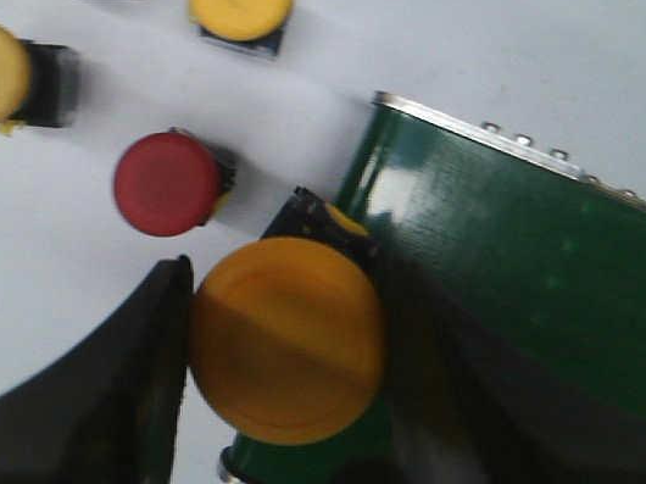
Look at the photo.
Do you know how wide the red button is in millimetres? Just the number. 38
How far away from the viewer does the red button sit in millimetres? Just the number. 217
